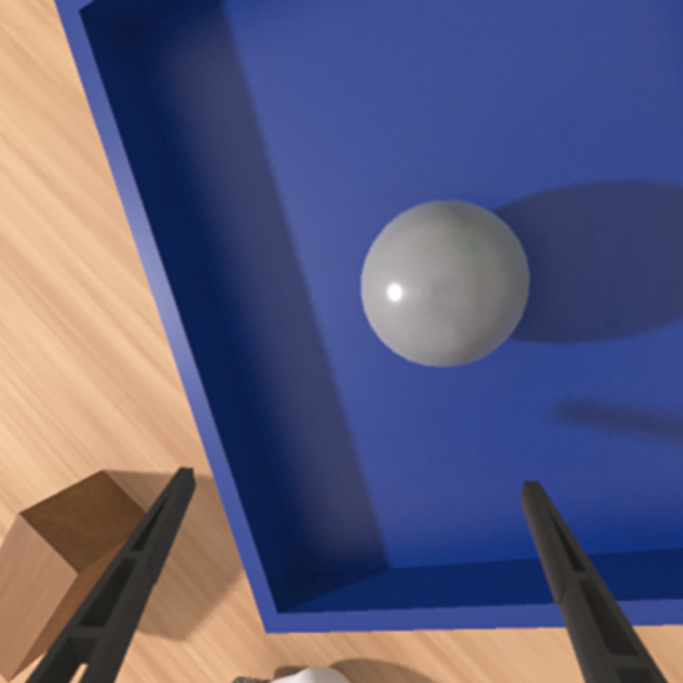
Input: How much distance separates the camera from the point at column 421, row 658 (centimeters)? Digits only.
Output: 17.7
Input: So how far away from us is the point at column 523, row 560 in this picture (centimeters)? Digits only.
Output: 15.6
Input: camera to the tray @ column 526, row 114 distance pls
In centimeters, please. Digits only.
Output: 13.7
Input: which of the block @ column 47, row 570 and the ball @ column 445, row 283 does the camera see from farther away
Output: block
